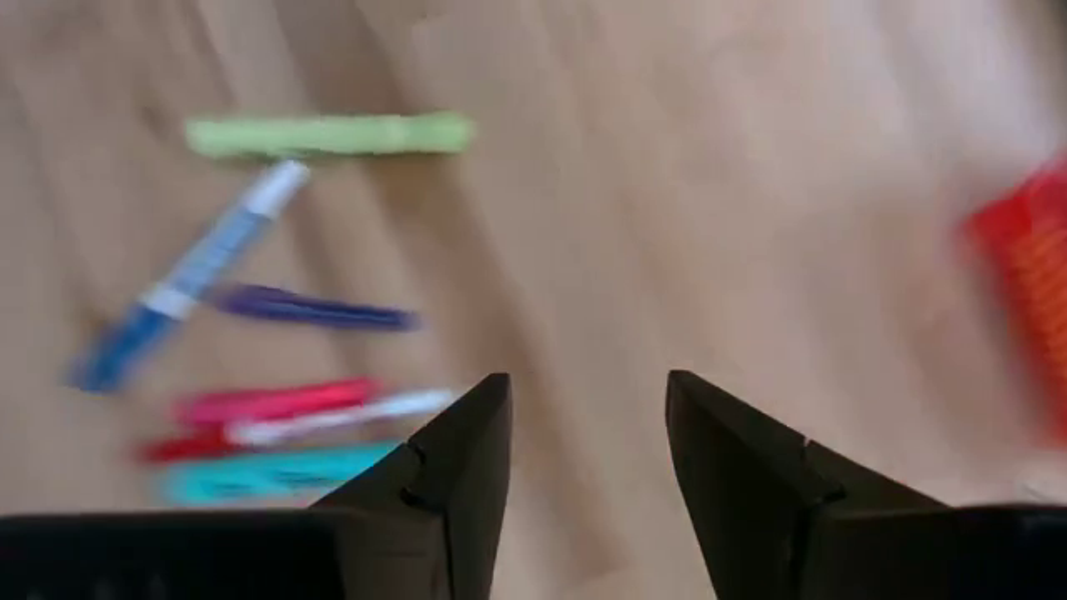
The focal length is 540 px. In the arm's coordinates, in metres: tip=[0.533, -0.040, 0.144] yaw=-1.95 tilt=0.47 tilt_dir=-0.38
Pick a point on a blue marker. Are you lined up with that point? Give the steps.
Blue marker: pixel (157, 314)
Where the gripper would land: (563, 374)
Offset right in the picture ≈ -0.182 m
Offset up in the picture ≈ 0.025 m
Picture right, in the arm's axes = (cos(yaw), sin(yaw)) = (cos(-1.95), sin(-1.95)) = (-0.370, -0.929)
Picture up, in the arm's axes = (-sin(yaw), cos(yaw)) = (0.929, -0.370)
Move = offset right · picture right + offset up · picture up = -0.182 · (-0.370, -0.929) + 0.025 · (0.929, -0.370) = (0.091, 0.160) m
Target = tip + move = (0.533, -0.040) + (0.091, 0.160) = (0.624, 0.120) m
Distance to move = √(0.091² + 0.160²) = 0.184 m
Lined up (within 0.02 m)? 0.184 ≥ 0.02, so no
